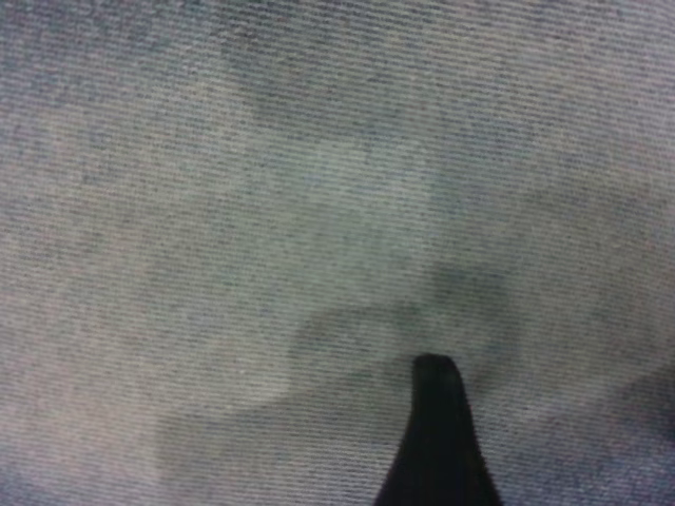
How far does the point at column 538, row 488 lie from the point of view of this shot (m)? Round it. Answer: roughly 0.13 m
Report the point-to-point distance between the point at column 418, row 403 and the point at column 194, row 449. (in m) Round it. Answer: roughly 0.05 m
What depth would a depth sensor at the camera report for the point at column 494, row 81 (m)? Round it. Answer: roughly 0.12 m
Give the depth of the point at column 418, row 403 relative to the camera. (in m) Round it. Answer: roughly 0.11 m
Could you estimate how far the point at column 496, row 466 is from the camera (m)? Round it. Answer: roughly 0.13 m
